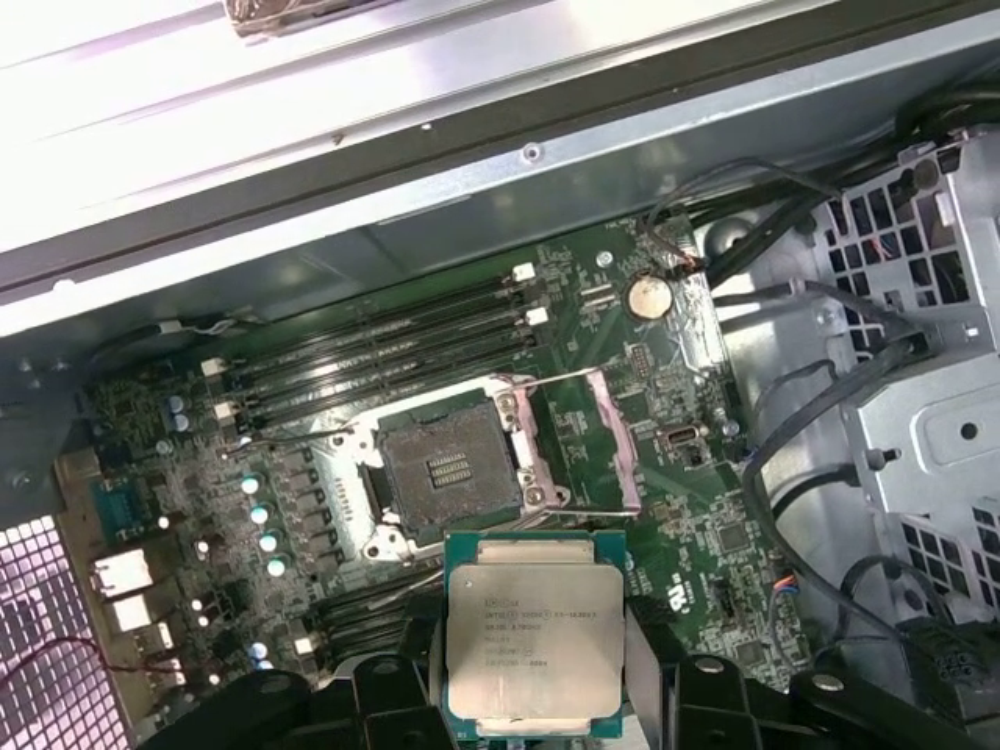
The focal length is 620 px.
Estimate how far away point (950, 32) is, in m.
0.146
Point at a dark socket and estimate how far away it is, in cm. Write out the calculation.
Pixel: (446, 471)
Edge pixels: (390, 484), (507, 452)
Size in pixels = sqrt((507 - 390)^2 + (484 - 452)^2) = 121 px
Physical size ≈ 5.9 cm
Distance from the camera = focal length * physical size / size in pixels = 620 * 5.9 / 121 = 30.2 cm
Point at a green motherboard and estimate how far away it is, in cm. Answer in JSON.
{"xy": [711, 517], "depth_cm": 30.1}
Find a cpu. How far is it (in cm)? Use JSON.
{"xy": [535, 630], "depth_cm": 14.6}
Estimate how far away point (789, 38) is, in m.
0.145
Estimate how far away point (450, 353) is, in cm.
29.6
